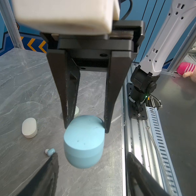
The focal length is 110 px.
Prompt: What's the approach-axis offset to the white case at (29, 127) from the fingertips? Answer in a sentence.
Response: Along the gripper's pointing direction, the white case at (29, 127) lies ahead of the fingertips by 0.202 m.

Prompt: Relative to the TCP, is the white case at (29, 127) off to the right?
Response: no

